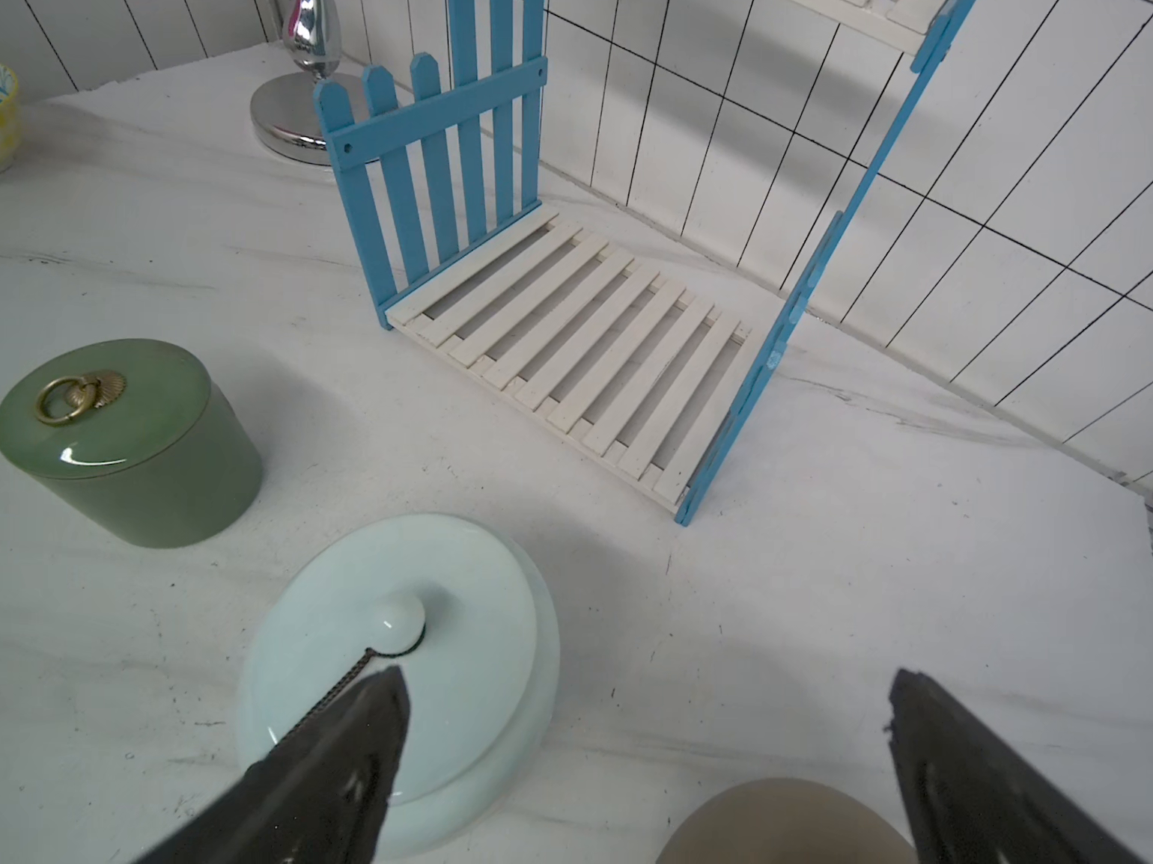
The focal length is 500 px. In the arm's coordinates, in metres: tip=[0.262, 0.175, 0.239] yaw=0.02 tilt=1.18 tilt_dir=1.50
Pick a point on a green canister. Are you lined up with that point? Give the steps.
Green canister: pixel (120, 426)
Where the gripper would land, going straight down: (556, 809)
Error right in the image ≈ -0.233 m
Error up in the image ≈ 0.127 m
Image right, in the arm's axes = (cos(yaw), sin(yaw)) = (cos(0.02), sin(0.02)) = (1.000, 0.020)
Image up, in the arm's axes = (-sin(yaw), cos(yaw)) = (-0.020, 1.000)
Move = error right × image right + error up × image up = -0.233 × (1.000, 0.020) + 0.127 × (-0.020, 1.000) = (-0.236, 0.122) m
Target = tip + move = (0.262, 0.175) + (-0.236, 0.122) = (0.026, 0.297) m
Length of the move = √((-0.236)² + 0.122²) = 0.266 m
Lined up (within 0.02 m)? 0.266 ≥ 0.02, so no
